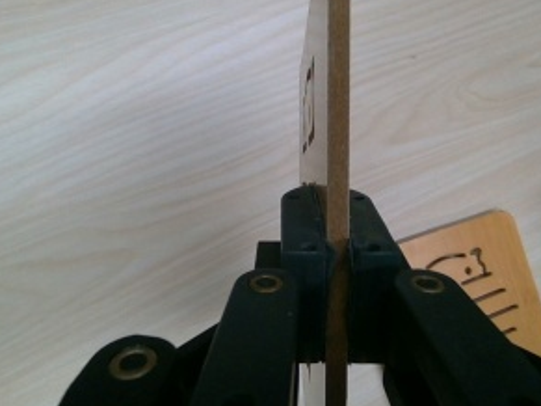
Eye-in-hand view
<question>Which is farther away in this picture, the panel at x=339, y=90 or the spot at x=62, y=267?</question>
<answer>spot at x=62, y=267</answer>
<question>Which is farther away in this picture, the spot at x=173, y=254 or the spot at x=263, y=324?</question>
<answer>spot at x=173, y=254</answer>
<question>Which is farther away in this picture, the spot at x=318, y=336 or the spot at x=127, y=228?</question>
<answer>spot at x=127, y=228</answer>
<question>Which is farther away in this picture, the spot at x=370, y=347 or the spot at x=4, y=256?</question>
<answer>spot at x=4, y=256</answer>
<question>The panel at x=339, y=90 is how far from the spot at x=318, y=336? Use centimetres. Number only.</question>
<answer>4.9</answer>
